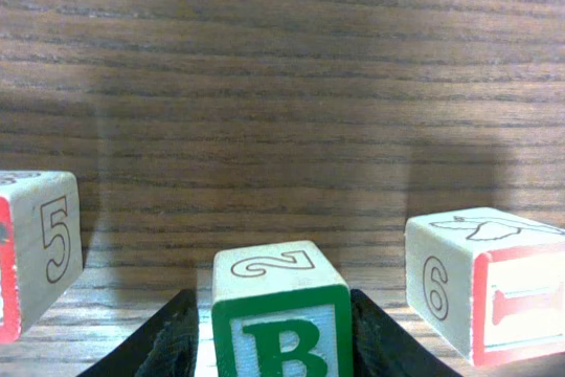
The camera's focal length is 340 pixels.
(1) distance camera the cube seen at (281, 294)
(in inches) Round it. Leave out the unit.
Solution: 3
